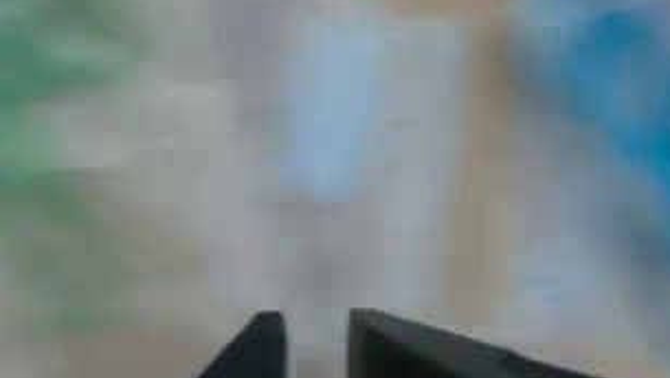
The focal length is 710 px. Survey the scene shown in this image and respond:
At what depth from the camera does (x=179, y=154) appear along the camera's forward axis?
17.4 cm

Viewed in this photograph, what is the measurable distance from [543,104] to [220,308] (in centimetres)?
10.2

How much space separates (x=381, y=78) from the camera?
0.625 feet

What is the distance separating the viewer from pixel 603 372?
190 mm

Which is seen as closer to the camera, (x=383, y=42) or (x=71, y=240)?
(x=71, y=240)

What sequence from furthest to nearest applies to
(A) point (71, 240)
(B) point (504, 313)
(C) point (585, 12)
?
1. (C) point (585, 12)
2. (B) point (504, 313)
3. (A) point (71, 240)

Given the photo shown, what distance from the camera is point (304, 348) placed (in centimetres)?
17.2

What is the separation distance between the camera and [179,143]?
17.4 centimetres

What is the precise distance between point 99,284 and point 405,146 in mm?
85

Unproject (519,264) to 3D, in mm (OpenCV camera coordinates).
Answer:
(47, 20, 190)

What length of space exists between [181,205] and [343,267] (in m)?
0.043

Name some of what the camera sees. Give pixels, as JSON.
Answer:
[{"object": "green bands", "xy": [1, 78]}]

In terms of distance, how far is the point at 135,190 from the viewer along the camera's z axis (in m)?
0.169

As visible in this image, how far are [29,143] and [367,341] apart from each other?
0.357 ft

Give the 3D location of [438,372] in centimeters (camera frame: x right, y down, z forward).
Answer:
(1.1, 2.1, 8.2)

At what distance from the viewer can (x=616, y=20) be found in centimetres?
21.0

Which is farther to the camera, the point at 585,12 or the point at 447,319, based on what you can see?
the point at 585,12

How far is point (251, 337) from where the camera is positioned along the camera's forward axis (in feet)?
0.304
